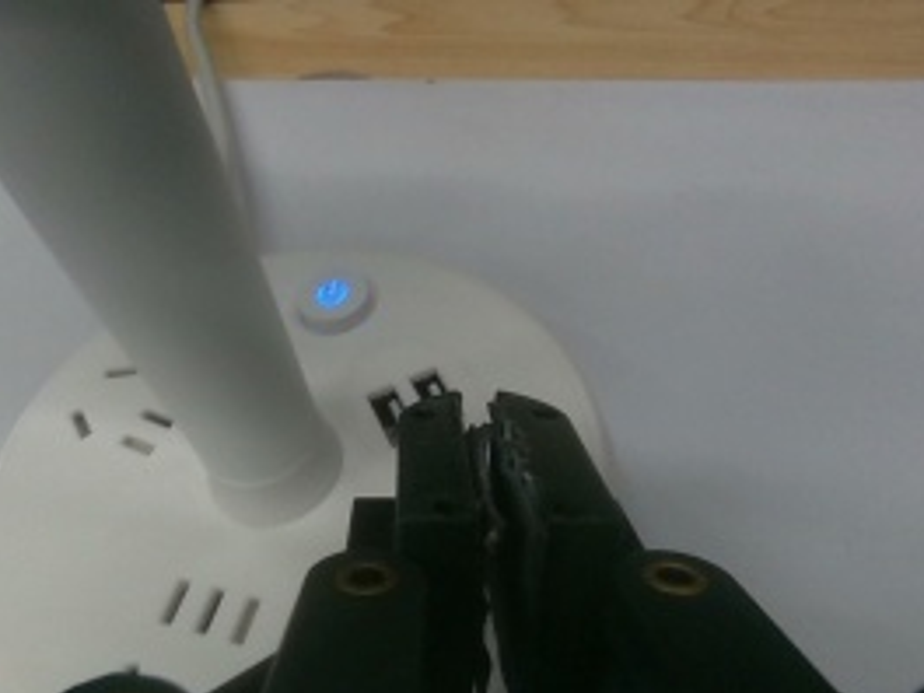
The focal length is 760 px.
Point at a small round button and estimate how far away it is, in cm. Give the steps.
Pixel: (337, 299)
Endpoints: (299, 304), (372, 304)
Span in pixels = 372 - 299 = 73 px
Real span ≈ 1.5 cm
Depth = focal length * real span / span in pixels = 760 * 1.5 / 73 = 15.6 cm
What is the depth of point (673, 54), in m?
0.276
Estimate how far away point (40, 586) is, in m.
0.129
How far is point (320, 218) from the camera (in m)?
0.220
